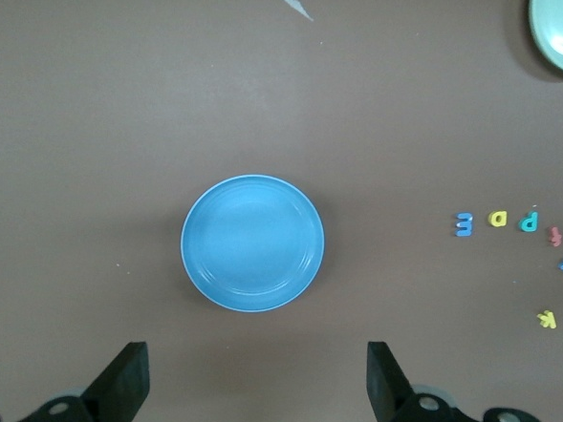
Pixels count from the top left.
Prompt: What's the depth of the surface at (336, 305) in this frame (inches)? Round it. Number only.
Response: 22

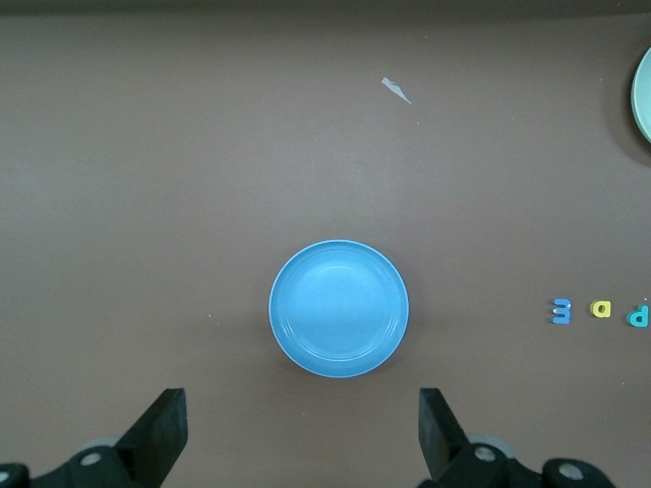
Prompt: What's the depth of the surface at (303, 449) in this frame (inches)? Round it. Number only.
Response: 23

